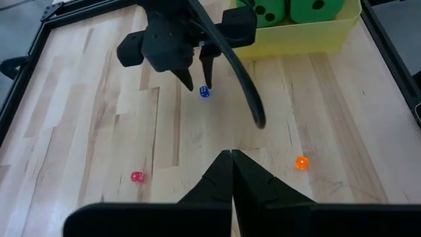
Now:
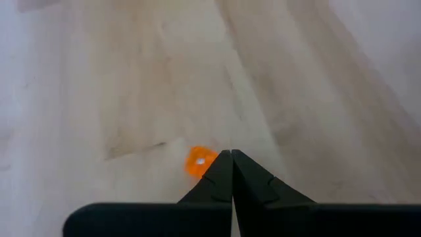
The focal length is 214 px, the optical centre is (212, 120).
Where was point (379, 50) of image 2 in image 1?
[363, 127]
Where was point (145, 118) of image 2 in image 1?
[252, 140]
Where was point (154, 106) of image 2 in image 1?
[256, 136]
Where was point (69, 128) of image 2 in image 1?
[223, 138]
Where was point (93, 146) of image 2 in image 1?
[231, 146]
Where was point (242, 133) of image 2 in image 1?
[290, 152]
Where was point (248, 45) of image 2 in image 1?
[299, 116]
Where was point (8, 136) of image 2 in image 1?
[201, 137]
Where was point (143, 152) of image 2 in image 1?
[249, 152]
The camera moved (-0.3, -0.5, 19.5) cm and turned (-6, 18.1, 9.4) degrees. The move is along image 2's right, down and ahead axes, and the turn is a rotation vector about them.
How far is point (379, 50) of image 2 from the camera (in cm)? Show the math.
Match in image 1: (363, 127)
Lens distortion: small
Without the rotation = (363, 127) rotated by (6, -18.1, -9.4) degrees = (276, 89)
Disparity in x = 276 − 379 = -103 px
Pixels from centre = 276 − 212 = 64 px
Depth = (focal length × move right − pixels from centre × move ahead) ÷ disparity = (214 × (-0.3) − 64 × 19.5) ÷ (-103) = (-64.2 − 1248) ÷ (-103) = -1312.2 ÷ (-103) = 12.7 cm
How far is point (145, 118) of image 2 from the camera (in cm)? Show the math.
Match in image 1: (252, 140)
Lens distortion: small
Without the rotation = (252, 140) rotated by (6, -18.1, -9.4) degrees = (185, 116)
Disparity in x = 185 − 145 = 40 px
Pixels from centre = 185 − 212 = -27 px
Depth = (focal length × move right − pixels from centre × move ahead) ÷ disparity = (214 × (-0.3) − (-27) × 19.5) ÷ 40 = (-64.2 − (-526.5)) ÷ 40 = 462.3 ÷ 40 = 11.6 cm
